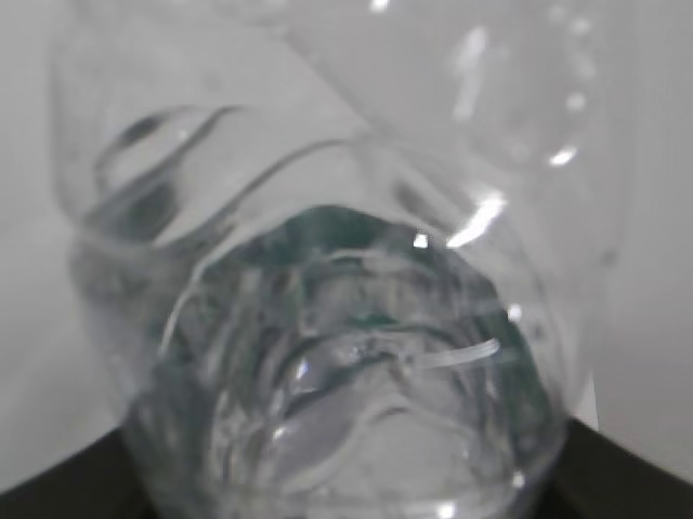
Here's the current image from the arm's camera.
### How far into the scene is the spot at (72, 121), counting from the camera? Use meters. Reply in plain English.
The distance from the camera to the spot at (72, 121) is 0.284 metres.

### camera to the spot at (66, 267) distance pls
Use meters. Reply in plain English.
From the viewpoint of this photo, the spot at (66, 267) is 0.239 metres away.

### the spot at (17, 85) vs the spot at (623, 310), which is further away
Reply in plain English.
Comparing how far the spot at (17, 85) and the spot at (623, 310) are from the camera, the farther is the spot at (623, 310).

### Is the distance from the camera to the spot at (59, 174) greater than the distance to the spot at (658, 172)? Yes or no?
No.

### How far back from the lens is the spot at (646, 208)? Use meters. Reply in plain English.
The depth at the spot at (646, 208) is 0.466 metres.

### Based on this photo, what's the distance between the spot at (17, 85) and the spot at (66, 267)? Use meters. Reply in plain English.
The distance of the spot at (17, 85) from the spot at (66, 267) is about 0.108 metres.

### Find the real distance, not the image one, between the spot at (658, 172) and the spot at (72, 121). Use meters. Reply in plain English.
The Euclidean distance from the spot at (658, 172) to the spot at (72, 121) measures 0.435 metres.

